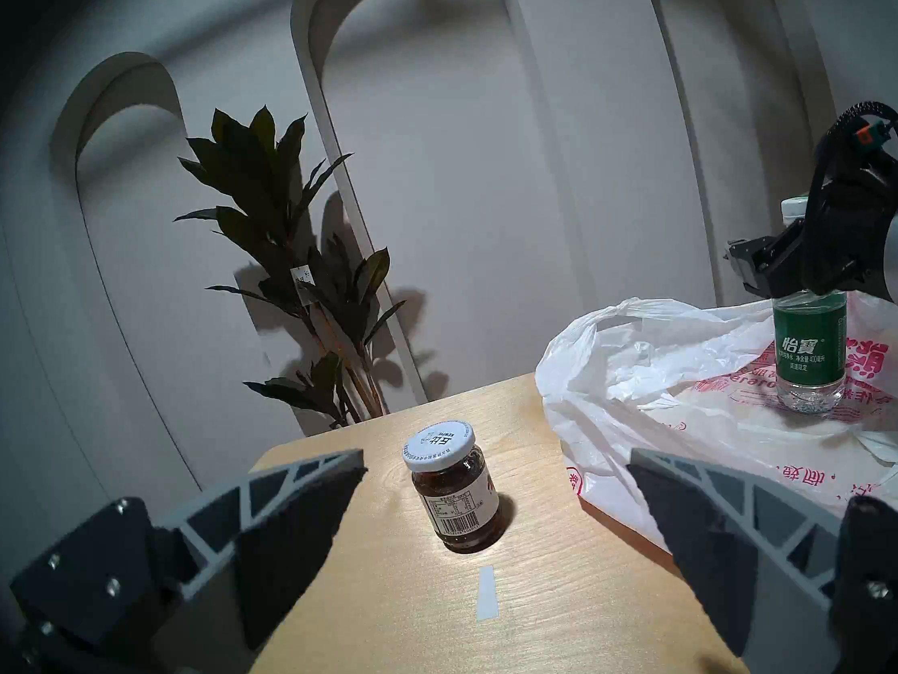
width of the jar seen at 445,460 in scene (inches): 2.1
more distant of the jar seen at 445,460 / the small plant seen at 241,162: small plant
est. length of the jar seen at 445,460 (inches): 4.0
